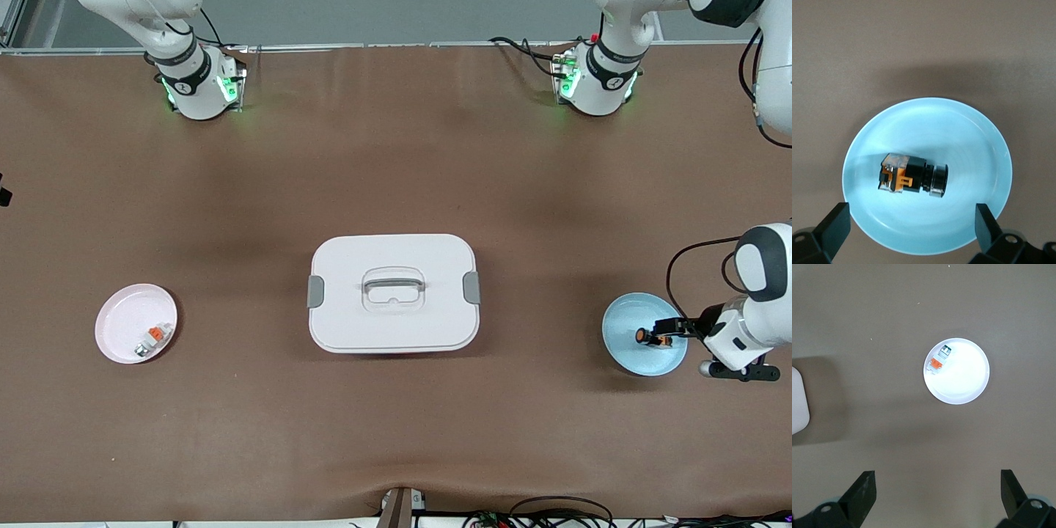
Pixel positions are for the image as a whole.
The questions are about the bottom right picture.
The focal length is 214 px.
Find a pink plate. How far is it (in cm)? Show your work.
Location: (956, 371)
Opposite edges: (956, 337), (956, 404)
Span in pixels = 404 - 337 = 67 px
Real span ≈ 18.6 cm
Distance from the camera = focal length × real span / span in pixels = 214 × 18.6 / 67 = 59.4 cm
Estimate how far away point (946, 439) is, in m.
0.637
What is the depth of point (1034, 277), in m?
0.573
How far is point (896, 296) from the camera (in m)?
0.587
